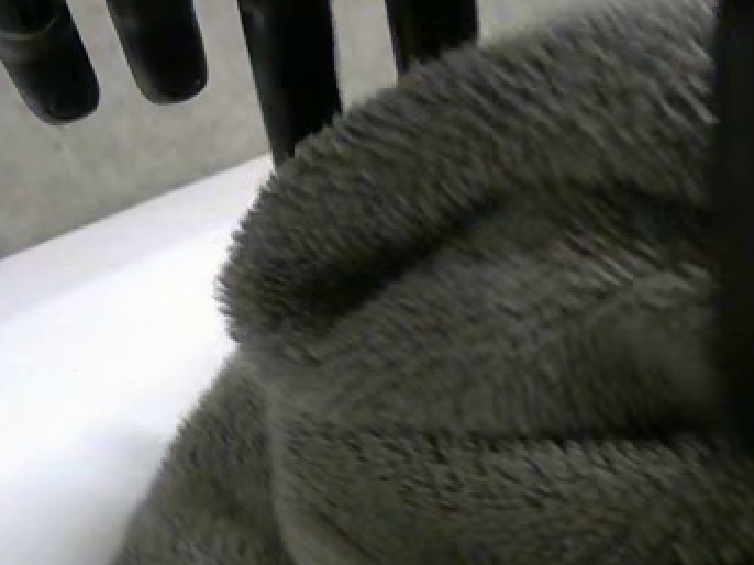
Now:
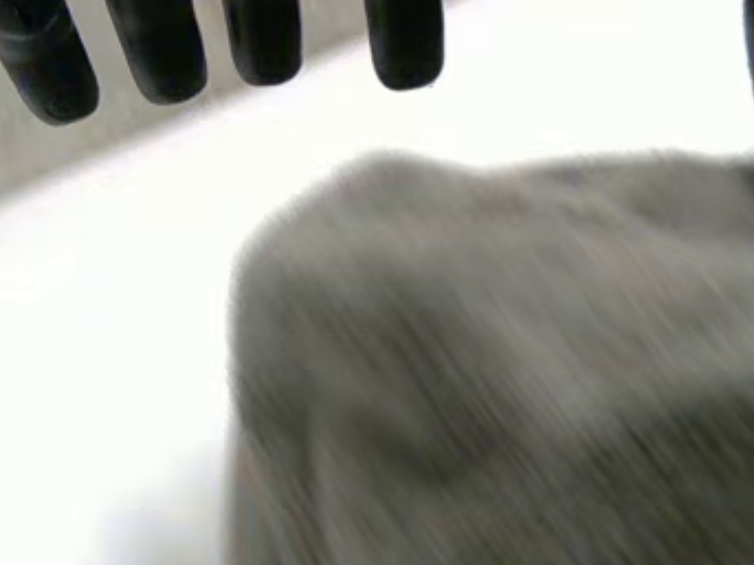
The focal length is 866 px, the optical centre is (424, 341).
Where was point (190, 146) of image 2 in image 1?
out of view
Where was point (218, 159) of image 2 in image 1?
out of view
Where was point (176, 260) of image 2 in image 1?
out of view
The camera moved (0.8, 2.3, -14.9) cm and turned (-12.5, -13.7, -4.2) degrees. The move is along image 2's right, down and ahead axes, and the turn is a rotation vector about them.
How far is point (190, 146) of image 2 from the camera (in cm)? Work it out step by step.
Same point in image 1: out of view, so can't triangulate
Depth by eye ≈ 63.6 cm
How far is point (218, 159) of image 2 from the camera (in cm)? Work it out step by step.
Same point in image 1: out of view, so can't triangulate
Depth by eye ≈ 58.1 cm
